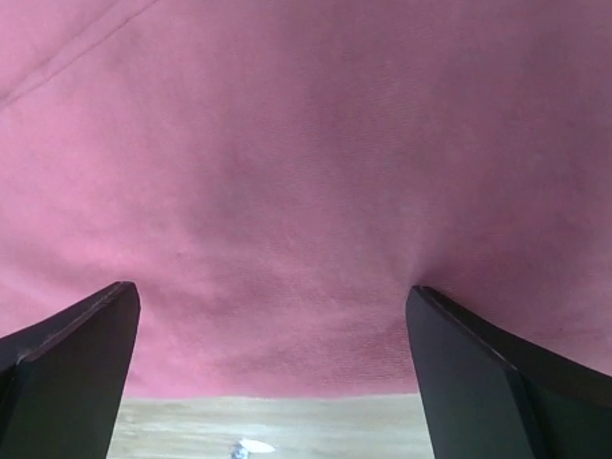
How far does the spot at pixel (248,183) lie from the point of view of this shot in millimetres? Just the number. 158
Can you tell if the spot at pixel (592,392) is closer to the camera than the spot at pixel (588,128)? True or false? True
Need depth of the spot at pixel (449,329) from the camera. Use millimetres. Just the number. 117
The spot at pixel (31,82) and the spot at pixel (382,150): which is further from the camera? spot at pixel (31,82)
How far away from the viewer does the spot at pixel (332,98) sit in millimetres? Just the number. 137
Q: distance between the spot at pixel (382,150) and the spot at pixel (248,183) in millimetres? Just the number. 43
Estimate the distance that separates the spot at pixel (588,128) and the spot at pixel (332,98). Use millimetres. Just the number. 59
